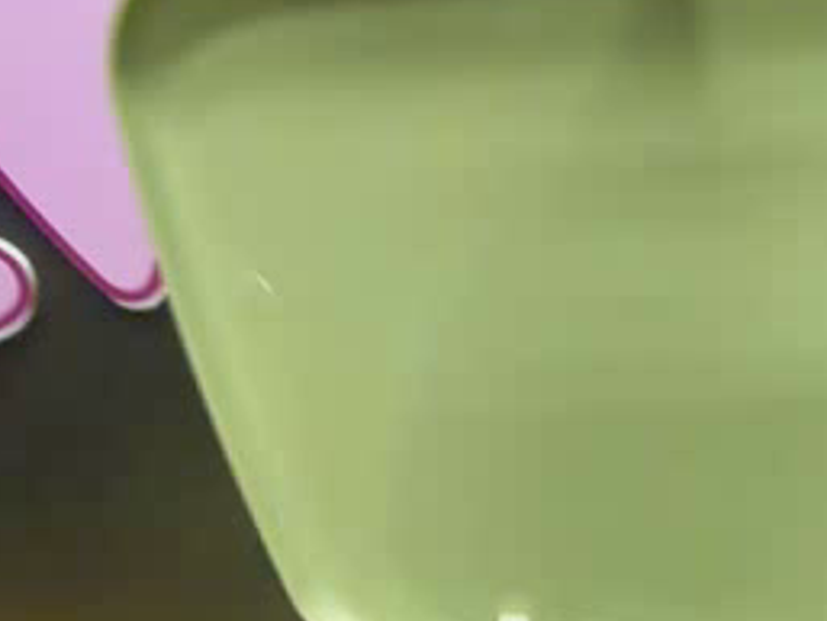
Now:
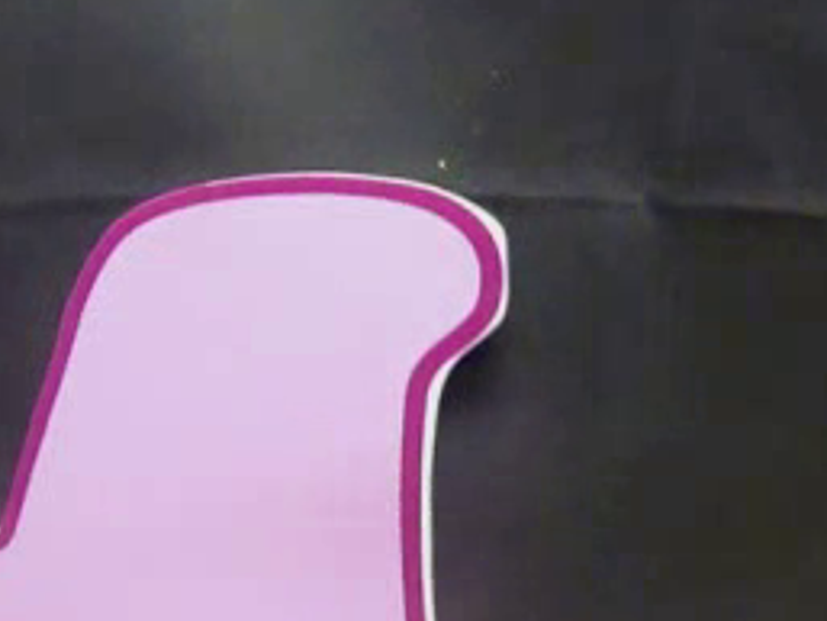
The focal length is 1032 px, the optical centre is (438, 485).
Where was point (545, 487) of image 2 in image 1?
out of view
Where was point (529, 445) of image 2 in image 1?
out of view
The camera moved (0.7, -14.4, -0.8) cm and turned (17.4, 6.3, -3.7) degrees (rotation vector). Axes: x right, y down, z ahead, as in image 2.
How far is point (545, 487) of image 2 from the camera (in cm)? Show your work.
Match in image 1: out of view, so can't triangulate
Depth ≈ 29.7 cm
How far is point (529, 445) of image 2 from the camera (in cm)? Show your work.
Match in image 1: out of view, so can't triangulate
Depth ≈ 29.2 cm
